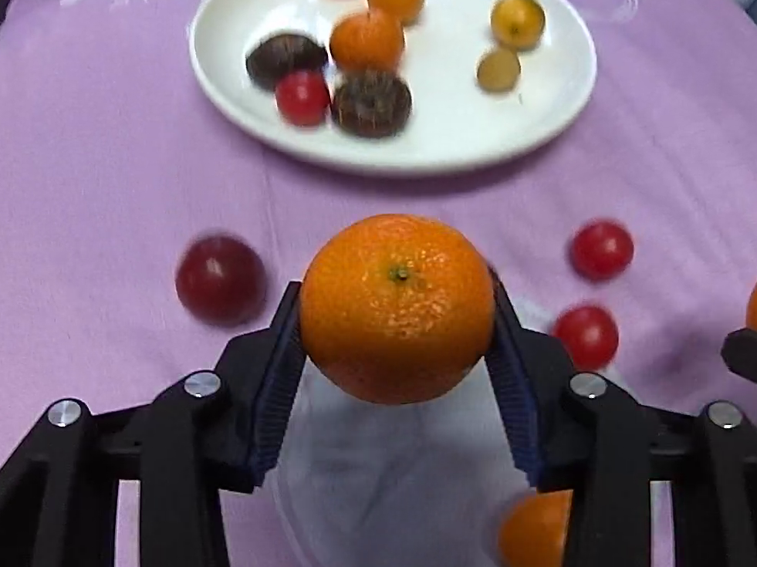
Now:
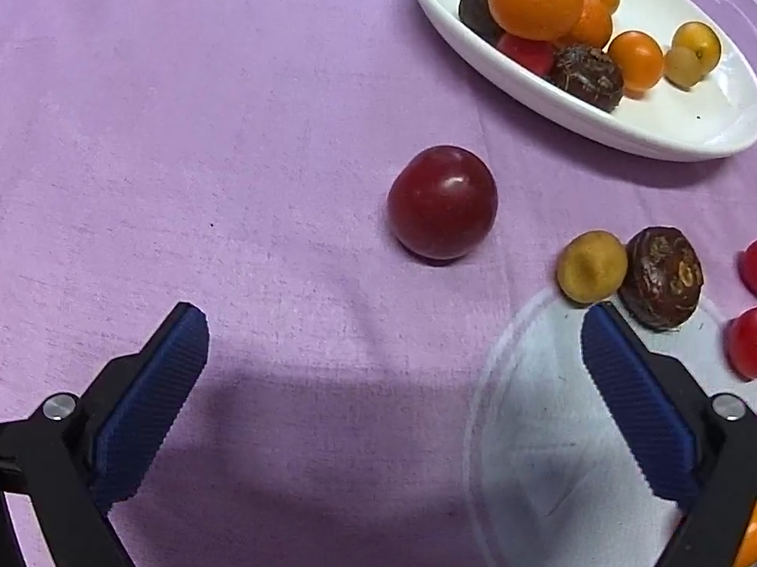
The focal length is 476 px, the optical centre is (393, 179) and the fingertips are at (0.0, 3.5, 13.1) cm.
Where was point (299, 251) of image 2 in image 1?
[129, 340]
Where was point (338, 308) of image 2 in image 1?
[162, 379]
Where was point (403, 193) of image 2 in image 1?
[181, 282]
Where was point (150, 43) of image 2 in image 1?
[9, 175]
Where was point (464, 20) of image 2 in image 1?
[250, 81]
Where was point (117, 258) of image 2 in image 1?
[15, 371]
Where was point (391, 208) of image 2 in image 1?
[180, 294]
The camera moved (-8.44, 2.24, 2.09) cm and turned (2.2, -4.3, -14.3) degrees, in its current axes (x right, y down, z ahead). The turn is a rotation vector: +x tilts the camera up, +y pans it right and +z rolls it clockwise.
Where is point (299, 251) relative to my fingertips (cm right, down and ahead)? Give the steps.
Same point in image 1: (129, 340)
Lens distortion: too large to triangulate
Estimated depth ≈ 16.3 cm
Right of the camera = (x - centre x) * depth / focal length = (299 - 393) * 16.3 / 476 = -3.2 cm
Down from the camera = (y - centre y) * depth / focal length = (251 - 179) * 16.3 / 476 = 2.5 cm
From the fingertips = (right, down, depth) - fingertips = (-3.2, 2.5, 16.3) - (0.0, 3.5, 13.1) = (-3.2, -1.0, 3.2) cm
Is that point where the fingertips would close? no
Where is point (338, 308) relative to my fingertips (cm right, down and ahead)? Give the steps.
Same point in image 1: (162, 379)
Lens distortion: too large to triangulate
Estimated depth ≈ 15.3 cm
Right of the camera ≈ -1.8 cm
Down from the camera ≈ 4.3 cm
From the fingertips = (right, down, depth) - fingertips = (-1.8, 4.3, 15.3) - (0.0, 3.5, 13.1) = (-1.8, 0.8, 2.2) cm
Is that point where the fingertips would close? no
